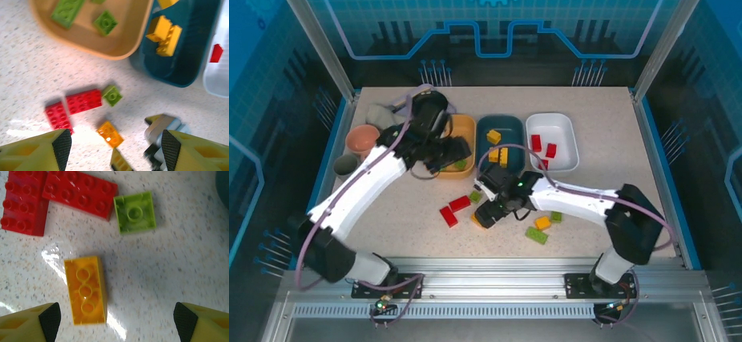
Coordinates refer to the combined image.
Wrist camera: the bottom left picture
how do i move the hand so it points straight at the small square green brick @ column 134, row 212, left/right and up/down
Aiming the tool tip at the small square green brick @ column 134, row 212 without moving forward requires 15 mm to the right and 54 mm up.
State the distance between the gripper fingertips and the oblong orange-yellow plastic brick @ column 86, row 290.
The oblong orange-yellow plastic brick @ column 86, row 290 lies roughly 47 mm from the fingertips.
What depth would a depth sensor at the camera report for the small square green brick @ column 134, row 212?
The small square green brick @ column 134, row 212 is at a depth of 122 mm.
